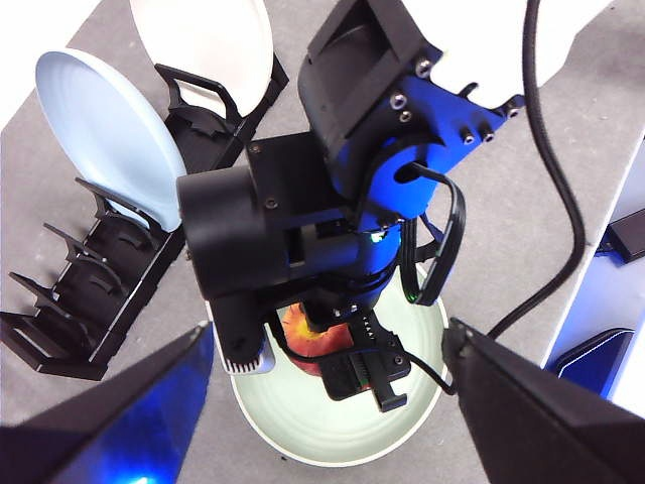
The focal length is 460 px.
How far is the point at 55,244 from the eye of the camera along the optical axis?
57.8 cm

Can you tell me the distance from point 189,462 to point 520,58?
0.43m

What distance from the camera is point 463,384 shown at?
12.0 cm

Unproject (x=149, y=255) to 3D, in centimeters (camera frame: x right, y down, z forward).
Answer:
(-19.9, 1.4, 50.6)

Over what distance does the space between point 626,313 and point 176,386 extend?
3.807 ft

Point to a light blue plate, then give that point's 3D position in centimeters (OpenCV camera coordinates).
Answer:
(106, 136), at (-23.9, -11.3, 49.1)

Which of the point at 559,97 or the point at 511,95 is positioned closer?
the point at 511,95

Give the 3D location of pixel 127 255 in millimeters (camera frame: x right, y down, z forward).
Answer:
(-228, 15, 517)

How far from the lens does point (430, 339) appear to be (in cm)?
39.6

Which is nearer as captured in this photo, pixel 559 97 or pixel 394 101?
pixel 394 101

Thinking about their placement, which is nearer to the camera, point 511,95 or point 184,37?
point 511,95

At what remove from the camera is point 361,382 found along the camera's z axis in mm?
282

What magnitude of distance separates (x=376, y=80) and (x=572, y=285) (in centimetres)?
30.6

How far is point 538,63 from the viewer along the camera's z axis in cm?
16.0

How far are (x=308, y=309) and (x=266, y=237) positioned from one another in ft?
0.27

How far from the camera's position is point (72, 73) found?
0.45 m

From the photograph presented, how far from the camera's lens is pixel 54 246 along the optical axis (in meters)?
0.58

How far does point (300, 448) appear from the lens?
391 mm
